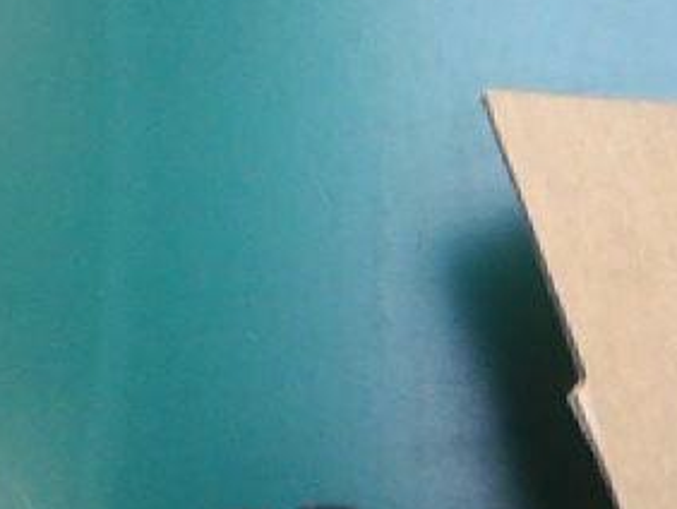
Q1. Determine the distance from the spot at pixel <10, 469> to the spot at pixel <428, 334>. Give it in centimeters.
A1. 10.8 centimeters

Q2. Could you check if the spot at pixel <10, 469> is closer to the camera than 62 centimeters?
A2. yes

Q3. the depth at the spot at pixel <217, 363> in centimeters?
A3. 29.2 centimeters

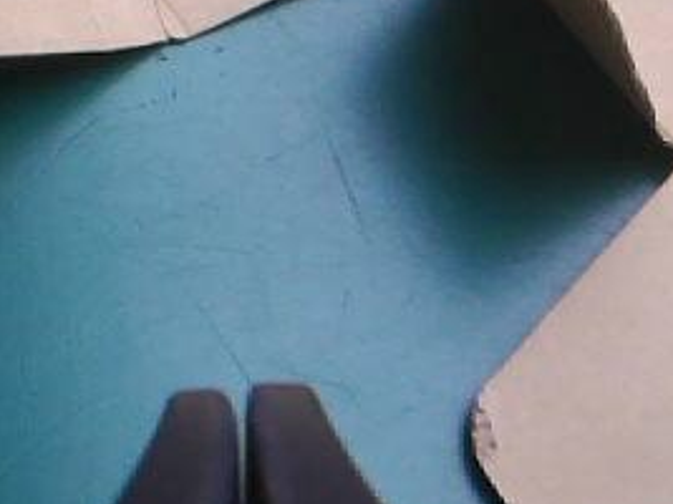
Q4. Determine the distance from the spot at pixel <402, 371> to the spot at pixel <480, 76>. Give it in centimeters.
A4. 9.2 centimeters

Q5. Could you check if the spot at pixel <402, 371> is closer to the camera than 60 centimeters?
A5. yes

Q6. the depth at the spot at pixel <64, 401> in centimeters?
A6. 31.1 centimeters

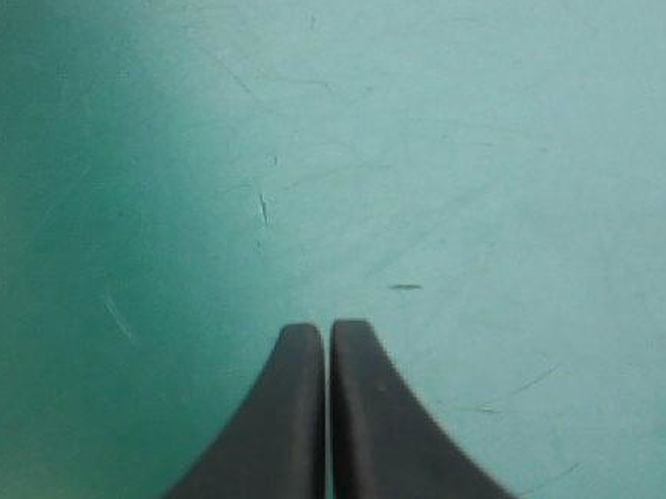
Q7. Determine the distance from the spot at pixel <39, 324> to the spot at pixel <212, 396>. Give it in centimeters.
A7. 5.7 centimeters

Q8. Could you check if the spot at pixel <39, 324> is closer to the camera than 35 centimeters?
A8. yes

Q9. the depth at the spot at pixel <399, 364> in centimeters?
A9. 22.3 centimeters

